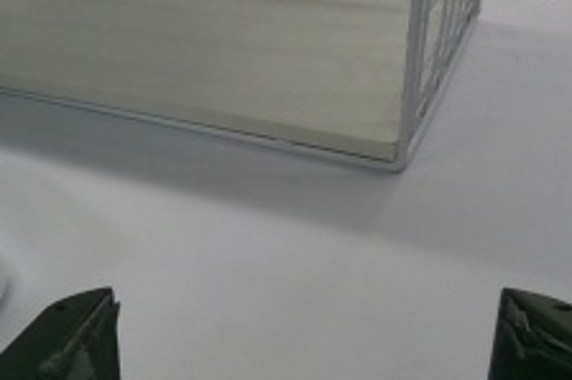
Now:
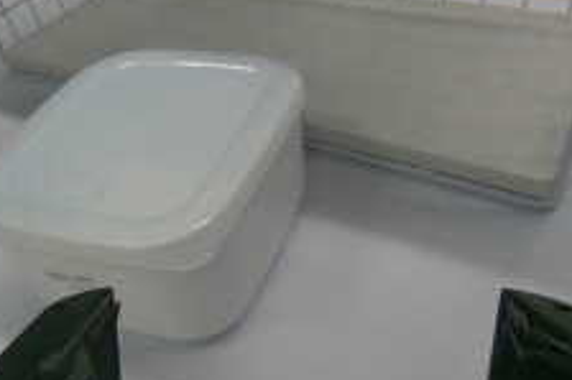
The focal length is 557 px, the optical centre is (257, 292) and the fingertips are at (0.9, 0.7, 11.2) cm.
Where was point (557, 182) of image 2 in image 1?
[403, 143]
